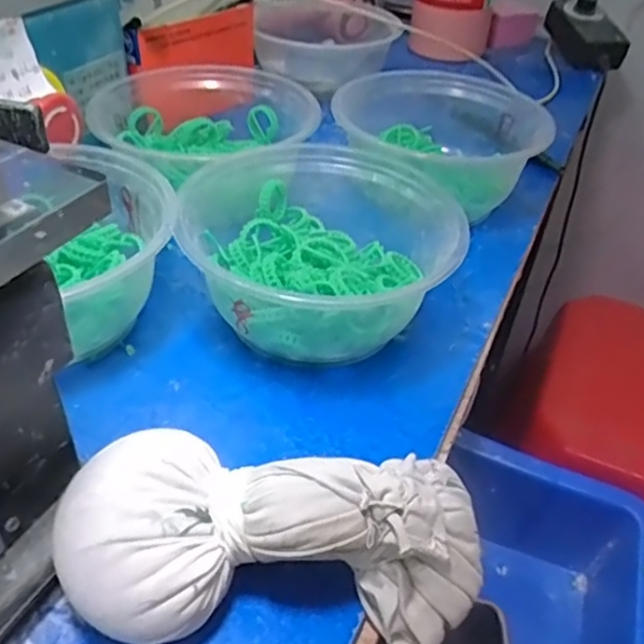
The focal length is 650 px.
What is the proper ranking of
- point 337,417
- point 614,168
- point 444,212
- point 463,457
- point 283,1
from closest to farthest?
point 337,417 < point 444,212 < point 463,457 < point 283,1 < point 614,168

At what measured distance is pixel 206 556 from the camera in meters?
0.207

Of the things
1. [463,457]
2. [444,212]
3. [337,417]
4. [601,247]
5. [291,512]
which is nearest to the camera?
[291,512]

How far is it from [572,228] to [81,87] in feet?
2.527

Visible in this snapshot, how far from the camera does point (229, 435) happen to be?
279 mm

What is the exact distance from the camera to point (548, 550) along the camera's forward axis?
0.392 meters

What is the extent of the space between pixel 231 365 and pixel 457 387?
108 mm

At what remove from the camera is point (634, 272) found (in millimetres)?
923

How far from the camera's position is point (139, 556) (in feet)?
0.648

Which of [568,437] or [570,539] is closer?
[570,539]

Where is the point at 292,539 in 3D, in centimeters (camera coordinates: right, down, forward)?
(-0.9, 6.8, 20.4)

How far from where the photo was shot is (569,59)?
0.657 metres

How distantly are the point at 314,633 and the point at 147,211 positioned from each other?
208 mm

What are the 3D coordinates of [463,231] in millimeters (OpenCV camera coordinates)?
(65, -41, 300)

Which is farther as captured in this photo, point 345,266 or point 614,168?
point 614,168

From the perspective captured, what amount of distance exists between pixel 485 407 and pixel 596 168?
368 millimetres

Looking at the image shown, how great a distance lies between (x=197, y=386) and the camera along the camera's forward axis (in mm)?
302

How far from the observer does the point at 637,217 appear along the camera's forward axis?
0.808 meters

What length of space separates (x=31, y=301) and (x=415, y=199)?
20.8cm

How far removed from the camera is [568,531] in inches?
14.89

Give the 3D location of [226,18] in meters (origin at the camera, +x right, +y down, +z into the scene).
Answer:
(-0.071, -0.224, 0.481)

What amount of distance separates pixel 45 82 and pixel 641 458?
60.0 centimetres

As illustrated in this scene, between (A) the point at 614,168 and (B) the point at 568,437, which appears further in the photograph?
(A) the point at 614,168
